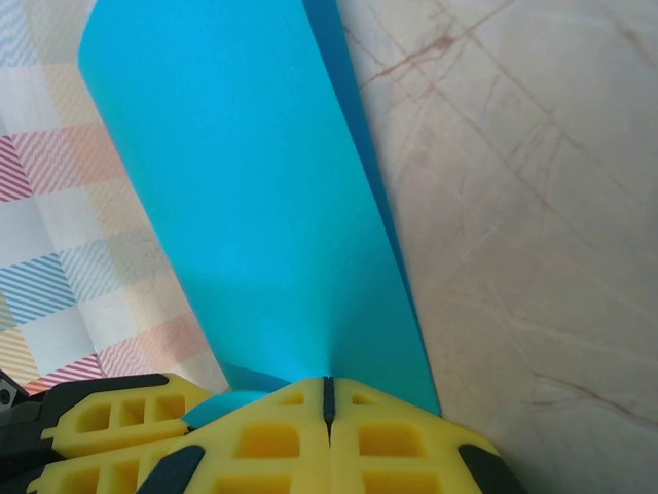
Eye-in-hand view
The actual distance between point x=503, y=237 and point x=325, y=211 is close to 3.4 cm.
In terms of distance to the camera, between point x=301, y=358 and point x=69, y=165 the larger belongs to point x=69, y=165.
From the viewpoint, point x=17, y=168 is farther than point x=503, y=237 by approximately 49.7 cm.
